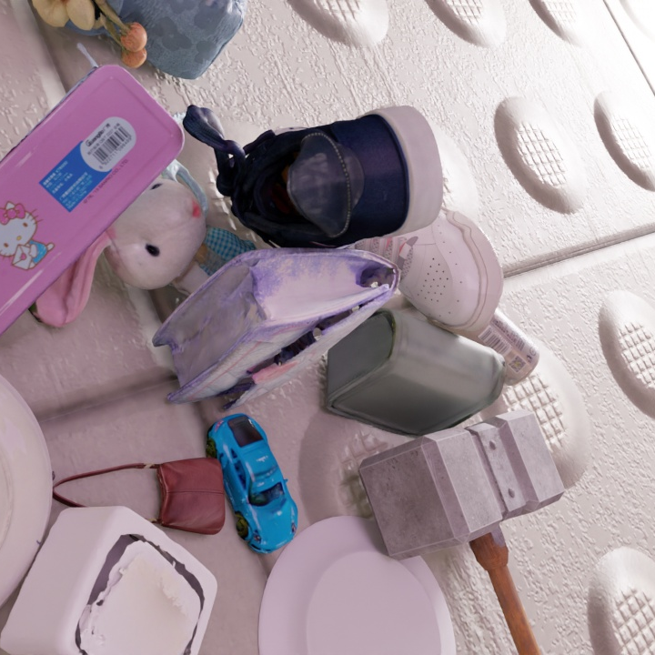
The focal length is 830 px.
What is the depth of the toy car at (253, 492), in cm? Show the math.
Edge pixels: (225, 416), (279, 549)
Actual size ≈ 10.7 cm
Size in pixels = √((279 - 225)² + (549 - 416)²) = 144 px
Distance = focal length × actual size / size in pixels = 830 × 10.7 / 144 = 61.7 cm
